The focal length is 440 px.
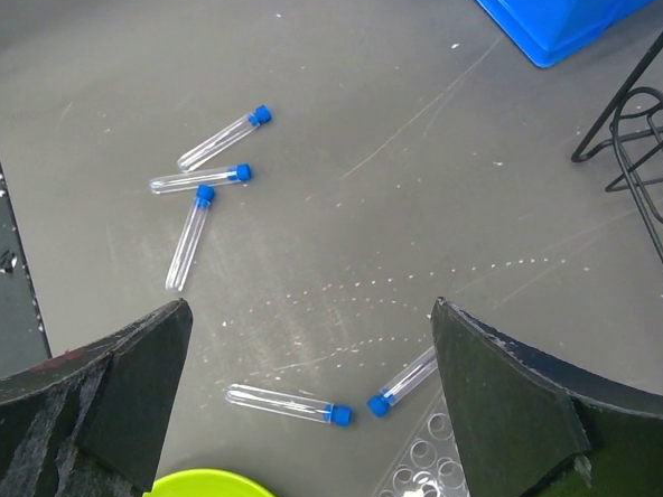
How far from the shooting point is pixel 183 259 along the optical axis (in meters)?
0.34

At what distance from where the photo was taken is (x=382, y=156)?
349mm

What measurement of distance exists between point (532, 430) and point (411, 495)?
0.23 m

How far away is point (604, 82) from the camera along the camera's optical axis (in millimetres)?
348

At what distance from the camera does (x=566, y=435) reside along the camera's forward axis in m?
0.07

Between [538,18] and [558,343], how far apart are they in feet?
0.78

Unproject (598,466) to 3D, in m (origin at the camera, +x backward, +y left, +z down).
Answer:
(-0.064, -0.039, 0.032)

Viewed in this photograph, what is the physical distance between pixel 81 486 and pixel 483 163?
0.33 m

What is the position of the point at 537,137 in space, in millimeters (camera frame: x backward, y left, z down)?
(-341, -158, -86)

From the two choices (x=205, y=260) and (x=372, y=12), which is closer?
(x=205, y=260)

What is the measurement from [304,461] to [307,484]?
14 millimetres

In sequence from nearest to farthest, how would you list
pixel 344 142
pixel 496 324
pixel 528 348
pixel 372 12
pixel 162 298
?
1. pixel 528 348
2. pixel 496 324
3. pixel 162 298
4. pixel 344 142
5. pixel 372 12

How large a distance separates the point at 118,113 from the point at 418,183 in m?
0.27

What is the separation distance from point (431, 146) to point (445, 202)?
48 mm

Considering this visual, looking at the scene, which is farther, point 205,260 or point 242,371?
point 205,260

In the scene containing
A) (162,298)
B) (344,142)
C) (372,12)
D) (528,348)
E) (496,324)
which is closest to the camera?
(528,348)

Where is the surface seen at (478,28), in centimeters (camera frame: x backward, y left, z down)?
(-37.4, -12.5, -18.6)

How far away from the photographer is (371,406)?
288mm

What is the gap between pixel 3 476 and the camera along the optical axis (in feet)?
0.19

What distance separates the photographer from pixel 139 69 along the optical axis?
399 mm

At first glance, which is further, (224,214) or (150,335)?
(224,214)

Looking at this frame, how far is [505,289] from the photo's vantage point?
31.0cm

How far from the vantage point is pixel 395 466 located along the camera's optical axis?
28.3 centimetres
